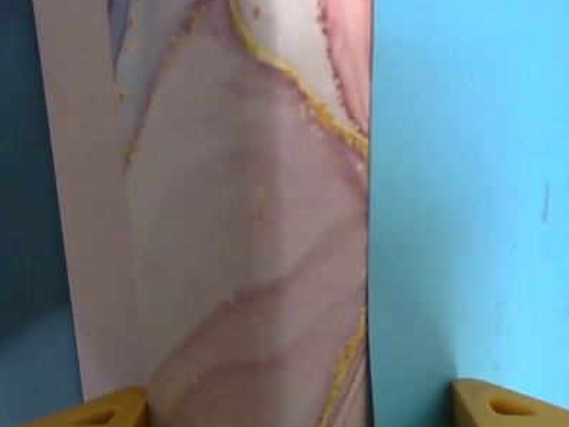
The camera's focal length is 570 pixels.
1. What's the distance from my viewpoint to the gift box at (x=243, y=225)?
6 cm
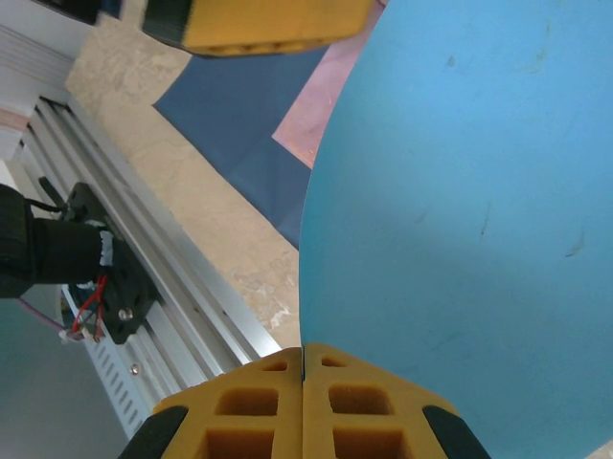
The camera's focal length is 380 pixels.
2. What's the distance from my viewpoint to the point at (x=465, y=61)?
14 cm
